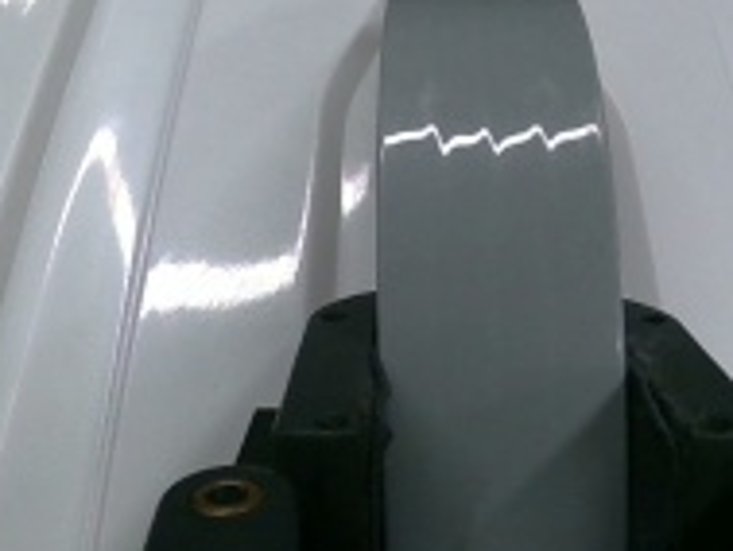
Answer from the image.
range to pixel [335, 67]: 7.3 inches
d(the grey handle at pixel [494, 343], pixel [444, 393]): 0.3 inches
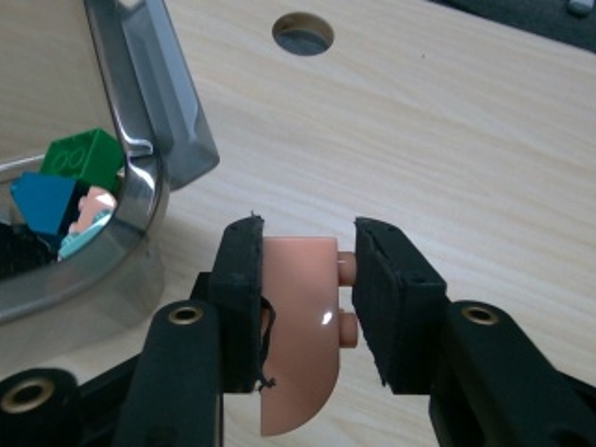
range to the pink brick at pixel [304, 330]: 3.8 inches
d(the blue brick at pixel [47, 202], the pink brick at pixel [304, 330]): 6.7 inches
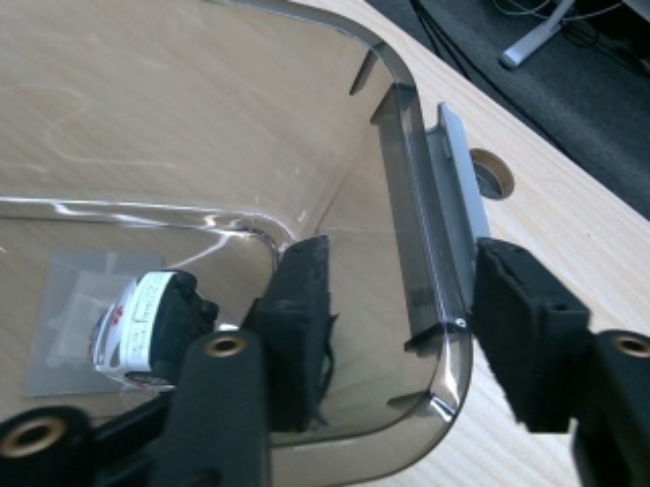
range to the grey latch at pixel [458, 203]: 5.9 inches
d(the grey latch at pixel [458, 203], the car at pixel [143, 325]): 4.6 inches
